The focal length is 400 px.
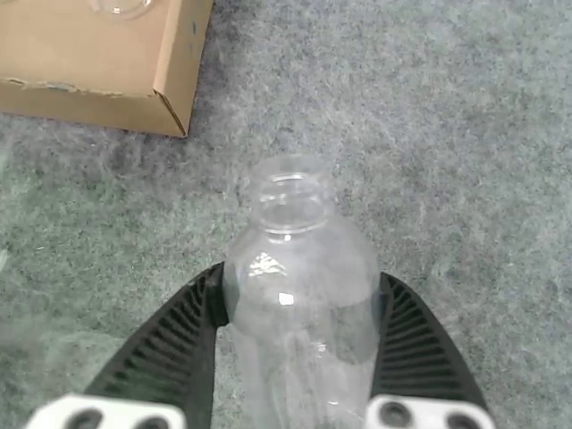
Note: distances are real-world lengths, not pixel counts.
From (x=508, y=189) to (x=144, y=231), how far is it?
7.42 inches

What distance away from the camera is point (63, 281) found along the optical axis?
0.661ft

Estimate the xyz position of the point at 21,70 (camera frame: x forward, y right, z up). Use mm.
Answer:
(225, -152, 81)

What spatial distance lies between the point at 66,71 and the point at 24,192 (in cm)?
7.2

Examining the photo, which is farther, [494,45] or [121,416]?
[494,45]

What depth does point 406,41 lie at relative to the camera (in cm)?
22.1

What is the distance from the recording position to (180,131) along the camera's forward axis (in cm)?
20.1

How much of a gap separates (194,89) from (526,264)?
7.49 inches

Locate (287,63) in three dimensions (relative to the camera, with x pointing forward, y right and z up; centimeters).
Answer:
(21.9, -0.4, 8.3)

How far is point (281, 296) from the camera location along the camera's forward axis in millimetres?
134

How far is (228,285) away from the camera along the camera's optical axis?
135 millimetres

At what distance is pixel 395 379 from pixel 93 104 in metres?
0.170

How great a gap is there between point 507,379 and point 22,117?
0.920 feet

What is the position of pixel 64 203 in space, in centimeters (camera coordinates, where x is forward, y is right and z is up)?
(20.7, -11.7, 0.6)

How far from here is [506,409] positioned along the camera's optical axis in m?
0.194

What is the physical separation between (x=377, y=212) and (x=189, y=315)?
4.90 inches

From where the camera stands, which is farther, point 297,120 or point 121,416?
point 297,120

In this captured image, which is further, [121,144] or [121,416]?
[121,144]

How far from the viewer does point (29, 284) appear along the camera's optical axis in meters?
0.201

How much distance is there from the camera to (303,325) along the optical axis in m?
0.135

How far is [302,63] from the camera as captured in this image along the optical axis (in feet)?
0.718
